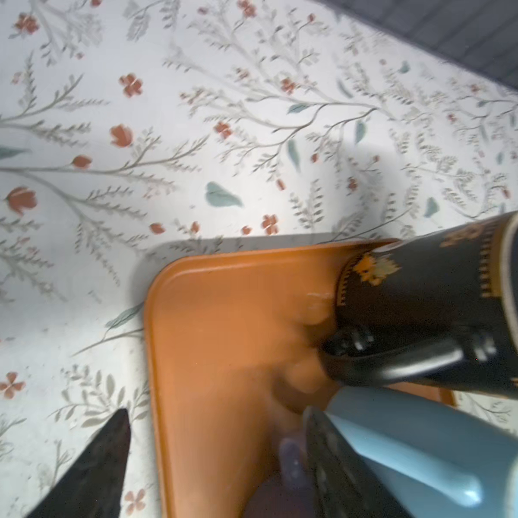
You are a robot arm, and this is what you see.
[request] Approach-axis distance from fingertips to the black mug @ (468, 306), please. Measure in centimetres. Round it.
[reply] 7
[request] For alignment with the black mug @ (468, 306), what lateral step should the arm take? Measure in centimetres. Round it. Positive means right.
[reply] 14
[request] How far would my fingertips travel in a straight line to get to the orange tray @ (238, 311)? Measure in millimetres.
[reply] 116
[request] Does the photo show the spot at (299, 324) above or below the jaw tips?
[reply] above
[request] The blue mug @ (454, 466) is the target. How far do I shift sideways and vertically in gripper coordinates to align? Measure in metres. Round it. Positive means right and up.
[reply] [0.12, -0.06]
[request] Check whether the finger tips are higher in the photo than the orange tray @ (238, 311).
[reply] no
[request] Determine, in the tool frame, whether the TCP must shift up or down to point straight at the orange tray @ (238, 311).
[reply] down
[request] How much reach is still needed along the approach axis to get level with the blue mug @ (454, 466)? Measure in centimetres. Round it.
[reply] 2
